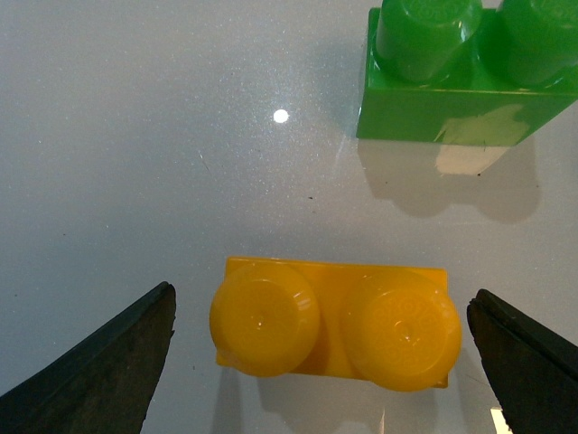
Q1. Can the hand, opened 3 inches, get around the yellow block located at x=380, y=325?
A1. Yes.

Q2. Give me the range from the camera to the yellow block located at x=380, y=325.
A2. 3 inches.

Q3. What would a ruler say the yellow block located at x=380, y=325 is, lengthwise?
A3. 2 inches.

